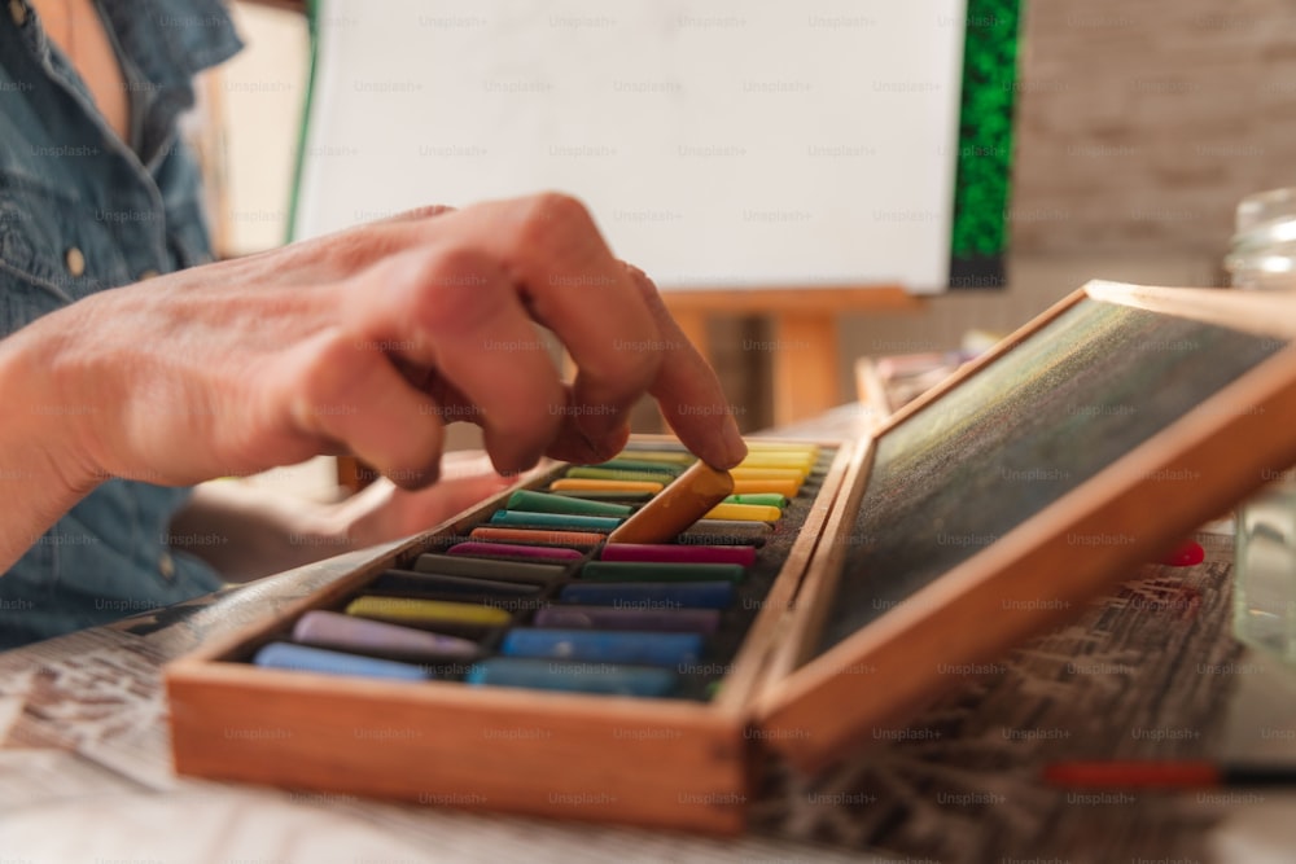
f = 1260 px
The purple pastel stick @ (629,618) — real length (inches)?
I'd guess 2.3 in.
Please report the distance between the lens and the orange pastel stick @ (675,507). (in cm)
The orange pastel stick @ (675,507) sits about 52.4 cm away.
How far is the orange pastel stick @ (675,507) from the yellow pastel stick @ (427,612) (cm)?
Just about 13.4 cm.
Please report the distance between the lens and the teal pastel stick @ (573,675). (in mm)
366 mm or so.
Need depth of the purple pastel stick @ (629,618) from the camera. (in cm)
Roughly 41.0 cm from the viewpoint.
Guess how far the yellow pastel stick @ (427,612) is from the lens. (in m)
Approximately 0.425 m.
